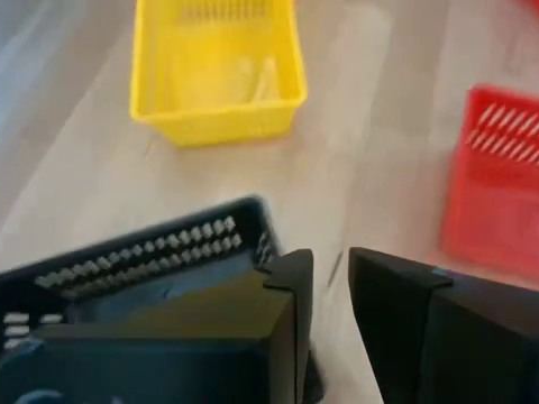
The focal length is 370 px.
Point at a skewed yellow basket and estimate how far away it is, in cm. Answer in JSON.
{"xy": [218, 88], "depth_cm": 29.6}
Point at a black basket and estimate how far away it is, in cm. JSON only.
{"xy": [113, 278], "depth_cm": 22.5}
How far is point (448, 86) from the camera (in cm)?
30.7
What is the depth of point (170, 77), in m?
0.289
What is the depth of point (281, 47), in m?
0.291
